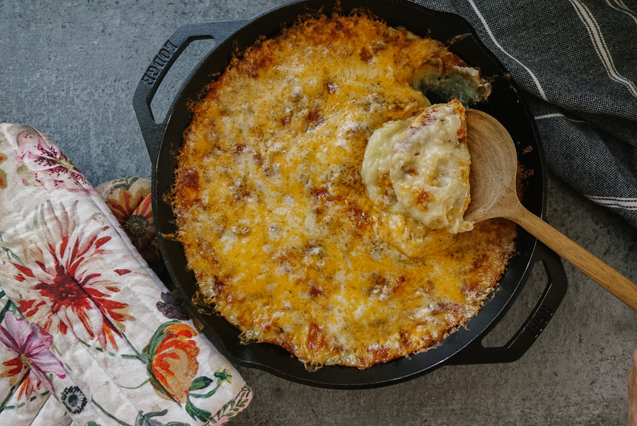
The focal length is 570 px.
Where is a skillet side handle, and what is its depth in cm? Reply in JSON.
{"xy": [163, 69], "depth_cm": 43.5}
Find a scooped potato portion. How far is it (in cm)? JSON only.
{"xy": [421, 167], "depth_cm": 42.2}
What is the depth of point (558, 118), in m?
0.494
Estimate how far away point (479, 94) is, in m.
0.478
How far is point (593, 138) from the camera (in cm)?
49.6
